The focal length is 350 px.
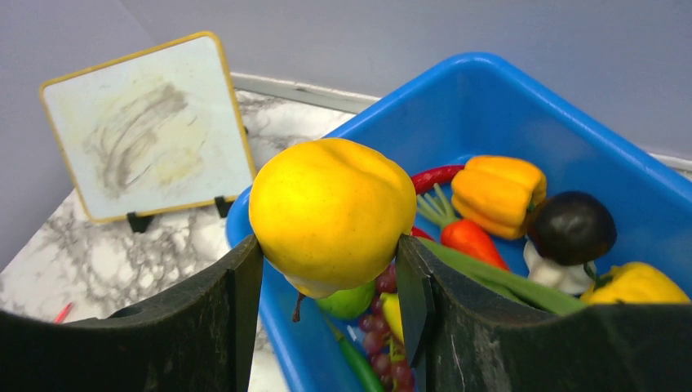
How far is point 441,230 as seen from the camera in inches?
14.13

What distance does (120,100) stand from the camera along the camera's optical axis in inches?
18.68

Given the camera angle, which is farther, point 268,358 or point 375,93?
point 375,93

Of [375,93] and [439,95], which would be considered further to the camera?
[375,93]

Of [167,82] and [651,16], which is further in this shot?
[167,82]

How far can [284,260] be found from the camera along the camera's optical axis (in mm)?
130

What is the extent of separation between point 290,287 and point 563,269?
0.792 feet

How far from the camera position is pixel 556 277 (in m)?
0.31

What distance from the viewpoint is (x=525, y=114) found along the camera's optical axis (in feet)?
1.06

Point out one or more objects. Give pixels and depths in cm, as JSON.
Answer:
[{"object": "yellow pear-like fruit", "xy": [332, 212], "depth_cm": 12.5}, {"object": "dark round fruit", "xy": [571, 226], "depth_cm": 28.3}, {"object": "orange pepper", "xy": [498, 193], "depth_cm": 32.9}, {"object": "blue bin", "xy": [481, 98], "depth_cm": 36.3}]

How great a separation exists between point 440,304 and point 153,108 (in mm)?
496

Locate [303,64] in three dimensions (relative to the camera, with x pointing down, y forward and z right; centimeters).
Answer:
(-20.9, 55.3, -7.0)

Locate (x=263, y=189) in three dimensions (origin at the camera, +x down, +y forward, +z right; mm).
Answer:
(-4, 134, -32)

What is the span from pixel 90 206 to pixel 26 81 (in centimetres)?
25.0

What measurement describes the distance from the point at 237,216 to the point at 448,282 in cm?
27.4

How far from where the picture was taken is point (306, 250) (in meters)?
0.13

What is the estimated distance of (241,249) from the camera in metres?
0.12

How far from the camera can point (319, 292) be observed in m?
0.15
